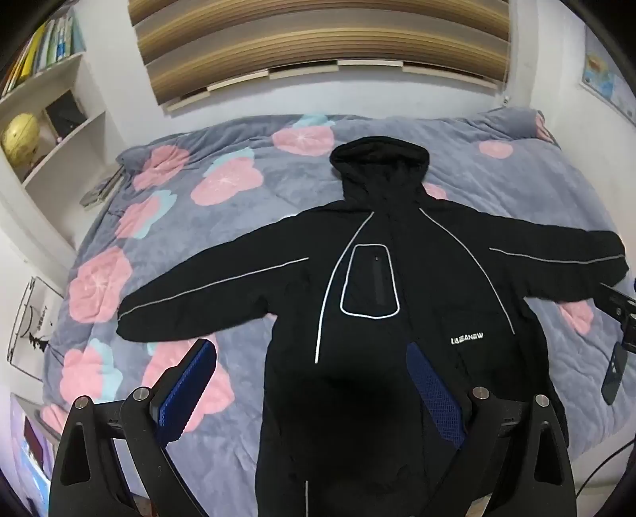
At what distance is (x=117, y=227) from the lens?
66.3cm

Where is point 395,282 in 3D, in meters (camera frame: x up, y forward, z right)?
(-0.020, 0.447, 0.155)

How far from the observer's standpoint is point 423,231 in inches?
19.77

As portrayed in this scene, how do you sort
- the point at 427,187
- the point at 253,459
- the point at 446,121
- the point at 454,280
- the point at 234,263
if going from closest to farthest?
the point at 253,459 → the point at 454,280 → the point at 234,263 → the point at 427,187 → the point at 446,121

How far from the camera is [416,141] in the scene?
0.698 metres

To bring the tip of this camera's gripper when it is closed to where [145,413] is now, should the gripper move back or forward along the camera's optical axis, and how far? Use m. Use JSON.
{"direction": "back", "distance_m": 0.074}

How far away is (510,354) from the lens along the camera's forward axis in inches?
12.50

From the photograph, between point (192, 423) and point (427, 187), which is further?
point (427, 187)

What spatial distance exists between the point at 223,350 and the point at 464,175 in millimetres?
775

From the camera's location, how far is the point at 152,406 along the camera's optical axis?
61mm

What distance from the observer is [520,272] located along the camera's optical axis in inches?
15.72

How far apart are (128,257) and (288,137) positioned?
2.167ft

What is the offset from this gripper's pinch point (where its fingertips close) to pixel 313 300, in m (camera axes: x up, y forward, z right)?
(-0.016, 0.310, 0.000)

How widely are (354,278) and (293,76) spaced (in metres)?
0.770

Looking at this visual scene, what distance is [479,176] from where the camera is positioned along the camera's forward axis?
57.4 centimetres

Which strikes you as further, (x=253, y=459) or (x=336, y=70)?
(x=336, y=70)

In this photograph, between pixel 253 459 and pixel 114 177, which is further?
pixel 114 177

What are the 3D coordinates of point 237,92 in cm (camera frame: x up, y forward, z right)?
(68.2, 72.3, -28.9)

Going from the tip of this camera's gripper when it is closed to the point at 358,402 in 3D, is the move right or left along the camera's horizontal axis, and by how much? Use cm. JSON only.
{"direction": "right", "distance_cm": 6.8}

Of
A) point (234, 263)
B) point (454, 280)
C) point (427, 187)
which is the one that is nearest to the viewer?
point (454, 280)

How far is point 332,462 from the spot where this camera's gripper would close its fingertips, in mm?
278

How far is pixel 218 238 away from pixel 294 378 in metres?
0.385

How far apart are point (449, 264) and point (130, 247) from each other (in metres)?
0.869

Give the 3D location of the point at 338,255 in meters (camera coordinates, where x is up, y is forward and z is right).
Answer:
(0.032, 0.494, 0.050)

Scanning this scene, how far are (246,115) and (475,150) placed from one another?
2.826 ft

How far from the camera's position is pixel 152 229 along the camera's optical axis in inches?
24.92

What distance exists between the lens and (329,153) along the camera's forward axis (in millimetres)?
726
